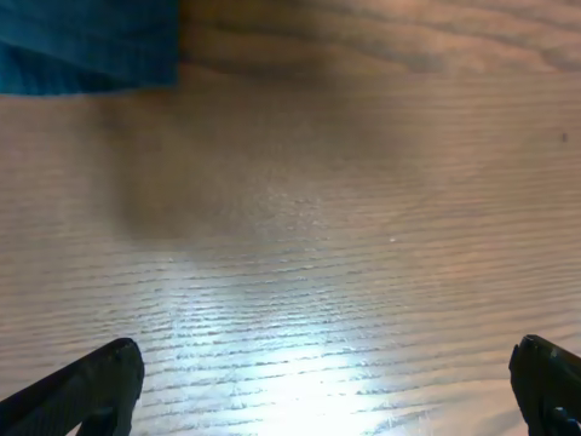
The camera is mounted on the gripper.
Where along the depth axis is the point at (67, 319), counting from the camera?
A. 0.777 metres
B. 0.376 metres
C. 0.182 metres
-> C
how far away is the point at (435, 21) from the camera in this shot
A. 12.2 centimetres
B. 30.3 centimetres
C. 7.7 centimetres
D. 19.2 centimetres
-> D
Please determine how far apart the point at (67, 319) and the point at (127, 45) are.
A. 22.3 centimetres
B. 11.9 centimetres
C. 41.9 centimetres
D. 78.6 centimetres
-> B
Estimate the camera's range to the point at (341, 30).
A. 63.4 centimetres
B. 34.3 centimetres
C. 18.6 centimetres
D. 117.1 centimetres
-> C
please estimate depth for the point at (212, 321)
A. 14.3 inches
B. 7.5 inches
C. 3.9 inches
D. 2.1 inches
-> B
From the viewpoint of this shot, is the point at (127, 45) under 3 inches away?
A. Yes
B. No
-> B
